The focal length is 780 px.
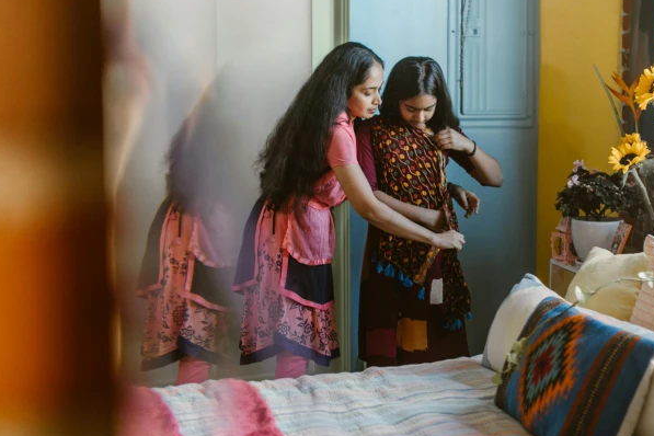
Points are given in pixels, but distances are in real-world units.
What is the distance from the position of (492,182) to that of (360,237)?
1.50 ft

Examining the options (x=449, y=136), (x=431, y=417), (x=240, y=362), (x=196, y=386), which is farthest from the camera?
(x=449, y=136)

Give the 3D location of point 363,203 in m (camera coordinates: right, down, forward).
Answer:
(0.10, -0.04, 2.10)

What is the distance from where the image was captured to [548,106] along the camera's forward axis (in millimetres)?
2543

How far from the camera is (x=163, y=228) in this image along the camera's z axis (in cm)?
50

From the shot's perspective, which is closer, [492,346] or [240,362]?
[240,362]

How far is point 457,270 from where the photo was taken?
2.29 metres

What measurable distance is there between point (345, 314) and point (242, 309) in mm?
1370

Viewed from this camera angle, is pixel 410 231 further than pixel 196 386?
Yes

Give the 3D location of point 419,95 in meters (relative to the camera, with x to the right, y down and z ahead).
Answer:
(0.26, -0.35, 2.23)

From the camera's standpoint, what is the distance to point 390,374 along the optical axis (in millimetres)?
1584

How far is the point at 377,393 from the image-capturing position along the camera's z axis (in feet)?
4.87

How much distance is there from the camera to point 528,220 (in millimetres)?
2584

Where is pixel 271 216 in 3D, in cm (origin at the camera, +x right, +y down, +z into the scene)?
(-10, 0, 143)

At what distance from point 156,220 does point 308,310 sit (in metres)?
1.46

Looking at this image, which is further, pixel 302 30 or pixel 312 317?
pixel 312 317

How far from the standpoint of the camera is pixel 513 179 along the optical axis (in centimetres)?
256

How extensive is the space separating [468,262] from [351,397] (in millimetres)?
1166

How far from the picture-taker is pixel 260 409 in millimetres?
1319

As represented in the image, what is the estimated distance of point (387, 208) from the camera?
2.16 metres

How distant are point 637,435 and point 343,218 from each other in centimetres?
111

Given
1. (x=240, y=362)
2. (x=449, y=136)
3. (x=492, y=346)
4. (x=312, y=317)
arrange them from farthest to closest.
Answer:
(x=449, y=136), (x=312, y=317), (x=492, y=346), (x=240, y=362)

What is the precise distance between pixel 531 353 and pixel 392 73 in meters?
1.12
